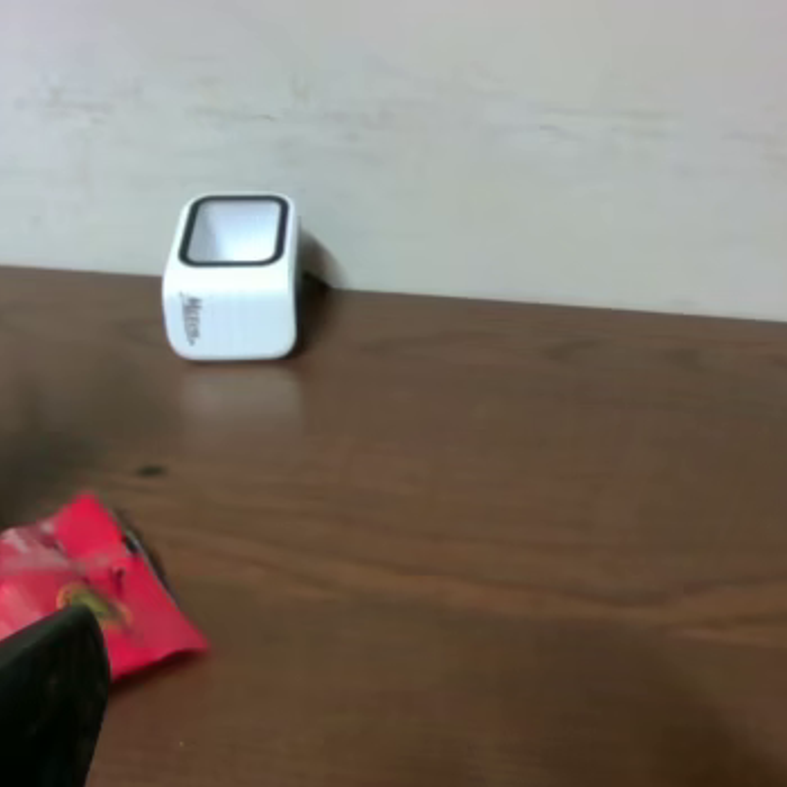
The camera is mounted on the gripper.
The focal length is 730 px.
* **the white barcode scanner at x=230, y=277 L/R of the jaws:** left
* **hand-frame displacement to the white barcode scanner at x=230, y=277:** 15.4 cm left, 5.3 cm down and 39.6 cm forward
